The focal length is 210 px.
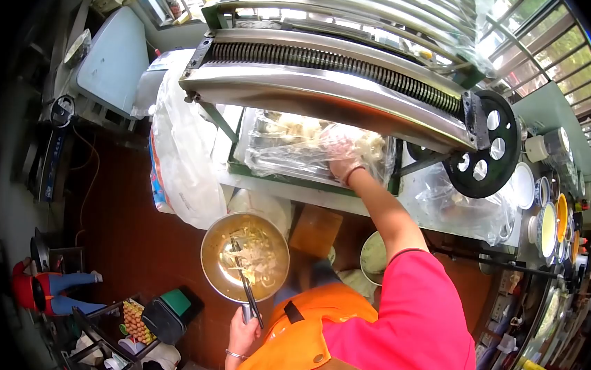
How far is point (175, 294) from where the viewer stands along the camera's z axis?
1080mm

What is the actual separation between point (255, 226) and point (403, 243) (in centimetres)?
35.0

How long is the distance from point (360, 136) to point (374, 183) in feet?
0.638

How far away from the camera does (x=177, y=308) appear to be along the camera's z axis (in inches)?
39.69

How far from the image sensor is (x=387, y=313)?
213 mm

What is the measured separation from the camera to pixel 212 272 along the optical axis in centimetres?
47.1

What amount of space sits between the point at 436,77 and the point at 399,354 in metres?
0.454

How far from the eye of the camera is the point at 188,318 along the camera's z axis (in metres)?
1.286

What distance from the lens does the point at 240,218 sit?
51.6cm

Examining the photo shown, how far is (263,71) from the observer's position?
29.8 centimetres

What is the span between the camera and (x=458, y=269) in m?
1.127

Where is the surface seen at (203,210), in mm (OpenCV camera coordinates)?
(-245, 65, 530)

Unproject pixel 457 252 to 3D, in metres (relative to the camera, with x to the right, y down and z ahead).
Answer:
(1.054, 0.425, 1.040)

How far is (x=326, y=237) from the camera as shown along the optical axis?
1140 millimetres

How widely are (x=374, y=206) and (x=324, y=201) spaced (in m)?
0.222

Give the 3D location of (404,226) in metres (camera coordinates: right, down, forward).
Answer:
(0.212, 0.079, 0.368)
